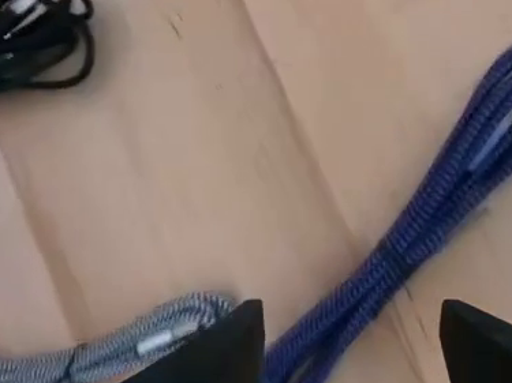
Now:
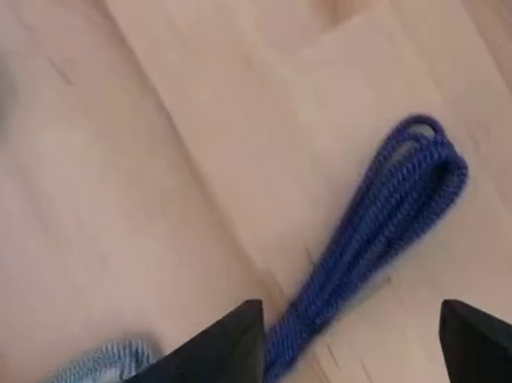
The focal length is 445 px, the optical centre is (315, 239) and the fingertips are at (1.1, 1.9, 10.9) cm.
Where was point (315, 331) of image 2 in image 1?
[404, 276]
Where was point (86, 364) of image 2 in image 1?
[163, 314]
